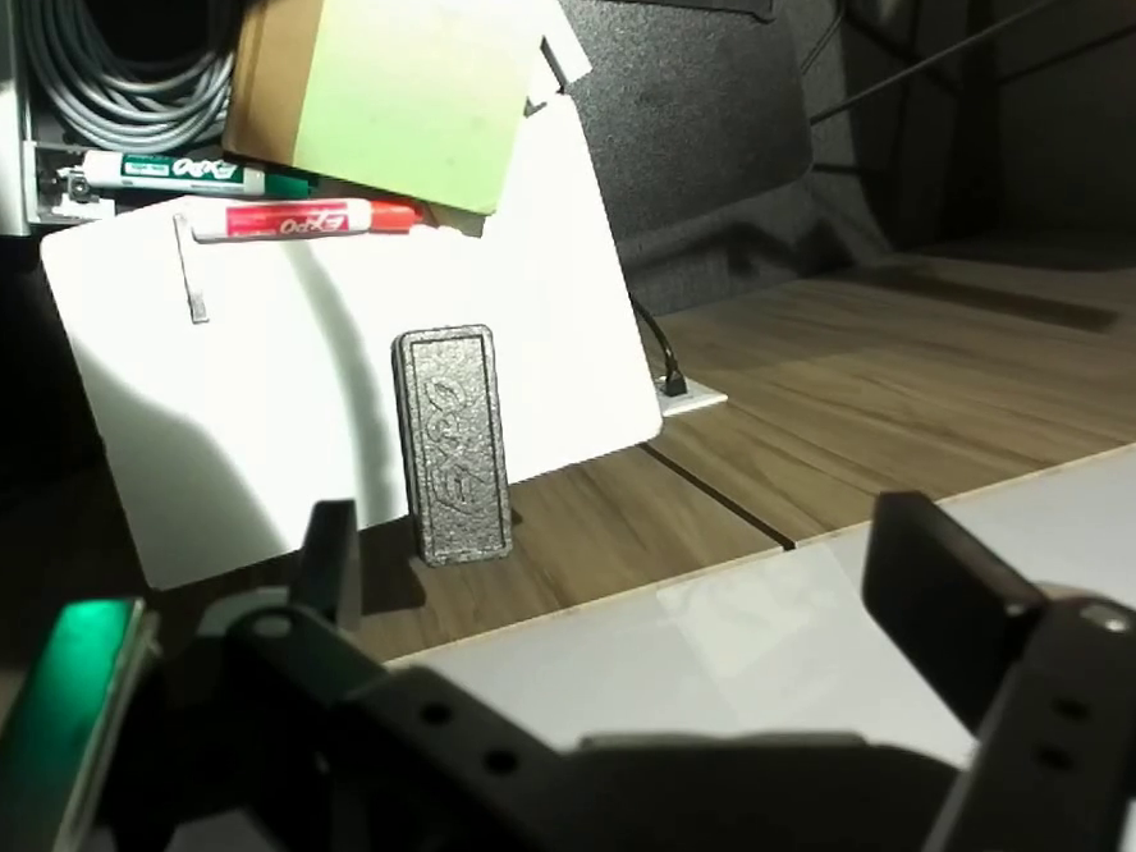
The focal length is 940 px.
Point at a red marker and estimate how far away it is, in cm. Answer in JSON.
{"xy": [298, 220], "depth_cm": 49.7}
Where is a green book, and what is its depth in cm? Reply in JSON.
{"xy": [413, 90], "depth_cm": 48.5}
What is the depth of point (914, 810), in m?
0.09
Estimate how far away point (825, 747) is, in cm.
9.6
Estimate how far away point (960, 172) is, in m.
1.57
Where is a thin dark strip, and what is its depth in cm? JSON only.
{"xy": [189, 270], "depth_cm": 49.9}
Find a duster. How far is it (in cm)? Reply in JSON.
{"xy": [457, 448], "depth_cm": 50.8}
